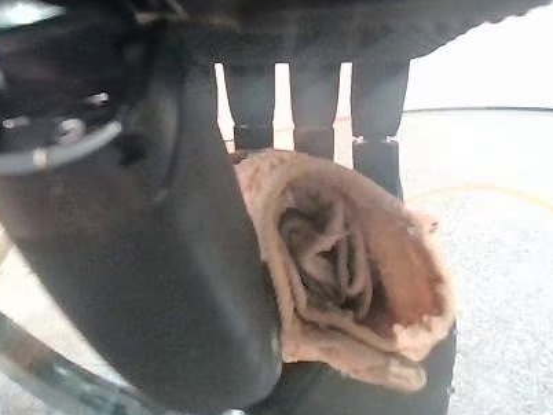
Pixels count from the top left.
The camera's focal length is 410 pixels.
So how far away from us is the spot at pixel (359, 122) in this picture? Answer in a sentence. The spot at pixel (359, 122) sits about 4.7 inches away.
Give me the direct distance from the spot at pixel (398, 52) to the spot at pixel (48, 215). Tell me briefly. About 2.4 inches.
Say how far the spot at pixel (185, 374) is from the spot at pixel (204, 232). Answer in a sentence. I'd say 1.1 inches.
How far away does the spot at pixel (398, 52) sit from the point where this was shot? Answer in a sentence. Its depth is about 2.8 inches.
